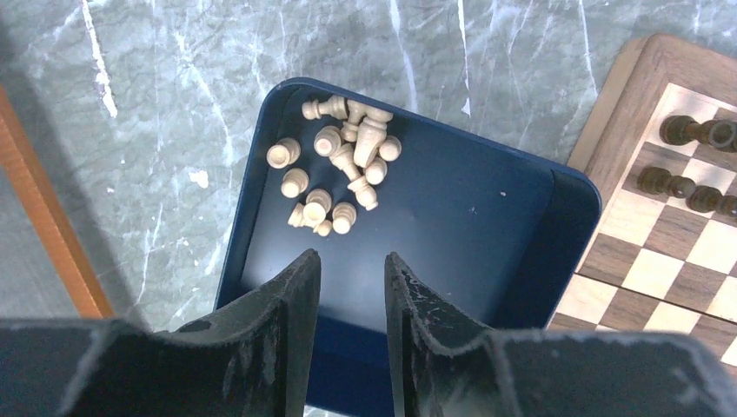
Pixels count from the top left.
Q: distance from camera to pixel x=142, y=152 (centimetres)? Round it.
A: 25cm.
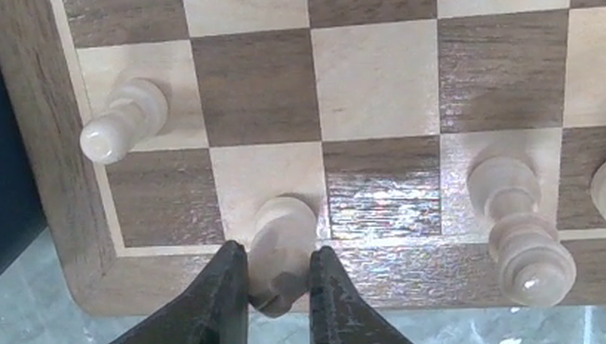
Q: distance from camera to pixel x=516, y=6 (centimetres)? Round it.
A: 15cm.
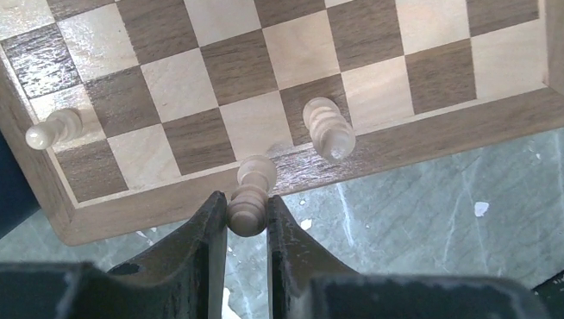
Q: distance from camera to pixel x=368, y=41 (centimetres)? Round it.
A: 17cm.
